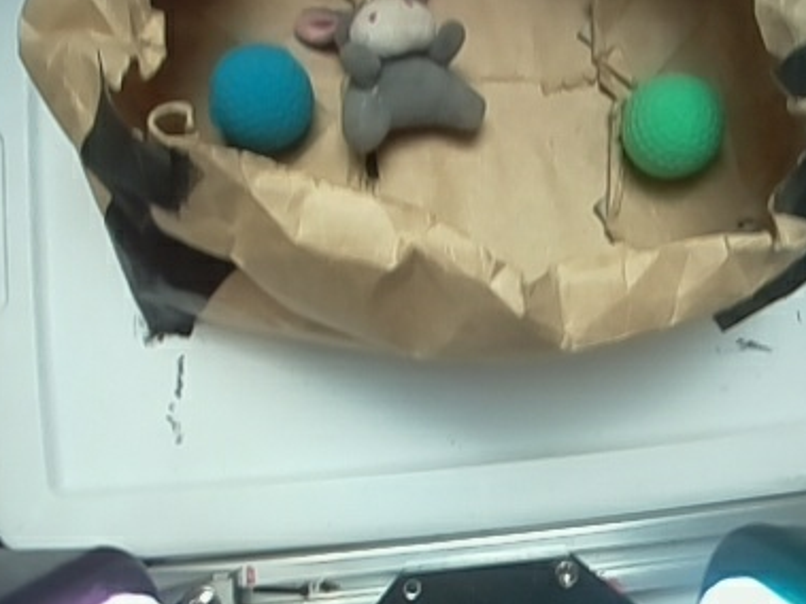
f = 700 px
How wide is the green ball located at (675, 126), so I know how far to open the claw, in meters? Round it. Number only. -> 0.04
